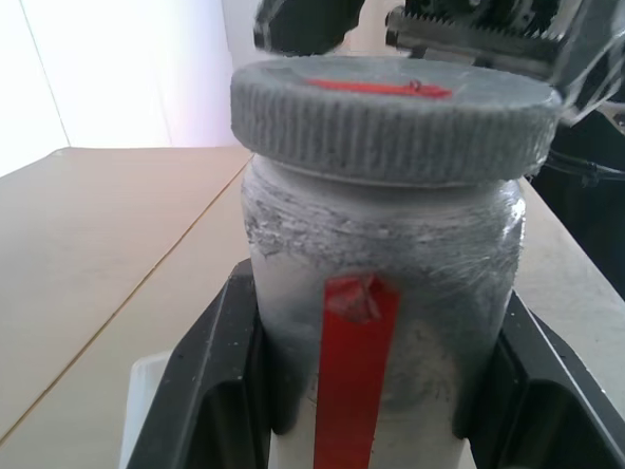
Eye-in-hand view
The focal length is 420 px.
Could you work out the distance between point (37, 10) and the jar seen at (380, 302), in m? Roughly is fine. Roughly 0.99 m in a straight line.
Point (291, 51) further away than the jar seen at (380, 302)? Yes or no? Yes.
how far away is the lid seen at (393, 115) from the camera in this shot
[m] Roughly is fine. It's roughly 0.05 m from the lens.
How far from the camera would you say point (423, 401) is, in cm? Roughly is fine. Close to 6 cm.
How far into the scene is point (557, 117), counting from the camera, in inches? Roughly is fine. 2 in from the camera.
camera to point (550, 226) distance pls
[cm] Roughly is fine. 41 cm from the camera.
